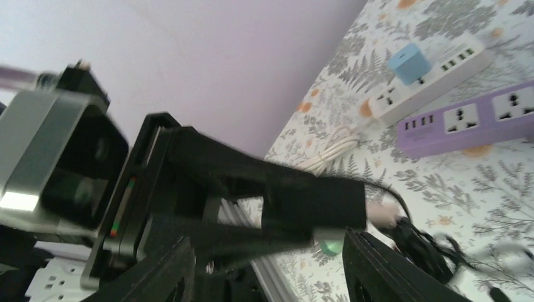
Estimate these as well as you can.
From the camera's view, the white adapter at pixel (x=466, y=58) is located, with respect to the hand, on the right.
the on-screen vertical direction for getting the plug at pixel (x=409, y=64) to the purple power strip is down
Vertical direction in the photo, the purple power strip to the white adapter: up.
